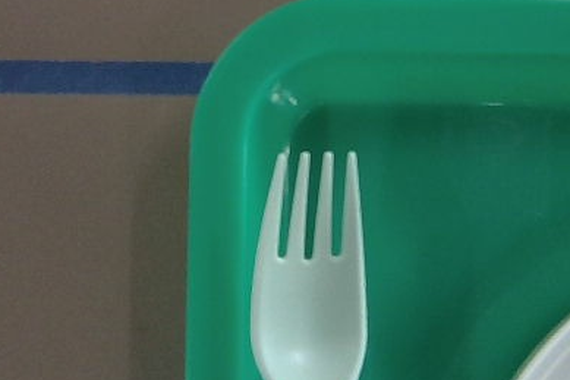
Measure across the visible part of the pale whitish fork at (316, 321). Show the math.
True span: about 2.6 cm
Endpoints: (251, 321), (367, 321)
Span in pixels = 367 - 251 = 116 px
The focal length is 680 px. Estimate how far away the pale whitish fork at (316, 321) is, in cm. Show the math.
Distance from the camera = focal length * true span / span in pixels = 680 * 2.6 / 116 = 15.2 cm
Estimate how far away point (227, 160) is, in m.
0.166
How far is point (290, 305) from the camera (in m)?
0.156
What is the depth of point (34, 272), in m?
0.200
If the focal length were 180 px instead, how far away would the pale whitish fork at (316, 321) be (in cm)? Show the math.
Distance from the camera = focal length * true span / span in pixels = 180 * 2.6 / 116 = 4.0 cm
